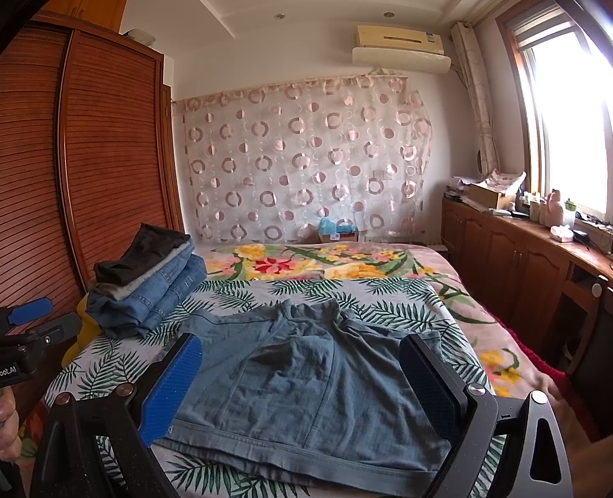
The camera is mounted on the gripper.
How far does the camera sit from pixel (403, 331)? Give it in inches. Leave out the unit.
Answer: 10.8
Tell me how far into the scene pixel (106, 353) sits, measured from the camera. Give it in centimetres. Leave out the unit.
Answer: 23.7
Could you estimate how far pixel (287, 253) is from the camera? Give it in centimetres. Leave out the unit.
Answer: 133.0
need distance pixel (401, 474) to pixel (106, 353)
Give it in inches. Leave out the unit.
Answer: 12.8
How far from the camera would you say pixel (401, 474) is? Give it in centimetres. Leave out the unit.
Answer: 11.7
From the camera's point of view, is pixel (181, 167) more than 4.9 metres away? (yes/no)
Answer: No.
